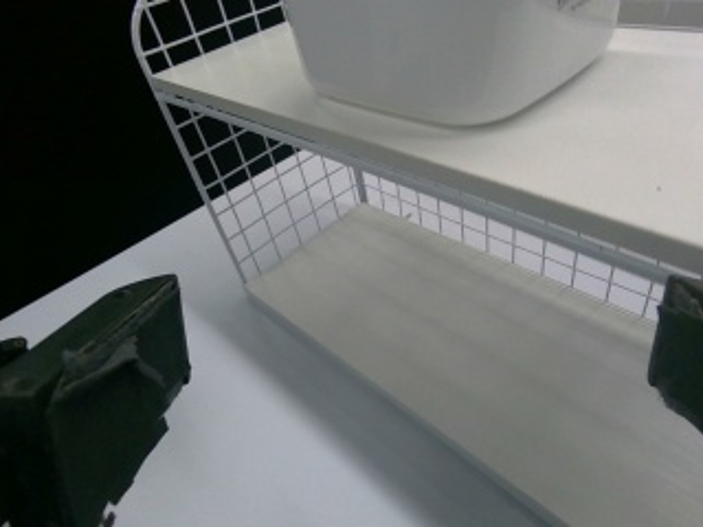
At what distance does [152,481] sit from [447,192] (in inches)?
11.09

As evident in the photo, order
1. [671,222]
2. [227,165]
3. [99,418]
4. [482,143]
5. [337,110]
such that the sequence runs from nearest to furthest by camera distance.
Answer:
[99,418] < [671,222] < [482,143] < [337,110] < [227,165]

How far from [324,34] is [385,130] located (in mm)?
47

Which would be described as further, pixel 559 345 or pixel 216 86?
pixel 559 345

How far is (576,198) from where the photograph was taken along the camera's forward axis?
0.131m

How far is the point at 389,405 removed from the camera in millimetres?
325

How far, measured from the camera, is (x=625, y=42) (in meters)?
0.209

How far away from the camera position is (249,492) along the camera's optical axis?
0.989ft

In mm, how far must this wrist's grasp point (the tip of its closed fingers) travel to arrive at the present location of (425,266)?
292

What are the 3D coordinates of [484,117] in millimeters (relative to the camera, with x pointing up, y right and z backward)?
(51, 47, -165)

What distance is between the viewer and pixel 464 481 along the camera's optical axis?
10.90 inches

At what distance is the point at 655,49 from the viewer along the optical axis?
198 mm

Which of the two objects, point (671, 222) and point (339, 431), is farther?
point (339, 431)

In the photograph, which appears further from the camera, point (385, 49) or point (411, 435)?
point (411, 435)

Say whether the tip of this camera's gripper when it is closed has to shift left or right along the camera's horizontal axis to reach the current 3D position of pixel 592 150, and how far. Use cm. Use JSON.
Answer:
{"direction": "right", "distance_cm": 6.2}

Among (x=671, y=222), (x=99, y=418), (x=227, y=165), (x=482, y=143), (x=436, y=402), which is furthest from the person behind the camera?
(x=227, y=165)

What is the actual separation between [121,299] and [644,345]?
319mm

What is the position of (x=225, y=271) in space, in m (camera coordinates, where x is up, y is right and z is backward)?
(-0.008, -0.124, -0.478)

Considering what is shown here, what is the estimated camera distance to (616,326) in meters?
0.314

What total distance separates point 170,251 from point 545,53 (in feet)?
1.475

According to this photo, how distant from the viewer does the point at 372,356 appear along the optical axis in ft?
1.119

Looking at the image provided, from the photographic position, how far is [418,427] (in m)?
0.309

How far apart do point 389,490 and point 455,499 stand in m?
0.039

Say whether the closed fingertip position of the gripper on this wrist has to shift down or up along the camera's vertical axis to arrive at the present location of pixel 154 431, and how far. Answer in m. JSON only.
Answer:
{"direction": "down", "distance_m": 0.021}

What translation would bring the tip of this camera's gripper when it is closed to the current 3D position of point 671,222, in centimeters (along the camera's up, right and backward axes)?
(1.7, 6.7, -0.5)

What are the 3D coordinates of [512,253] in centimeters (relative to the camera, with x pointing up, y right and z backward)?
(0.8, 13.3, -38.6)
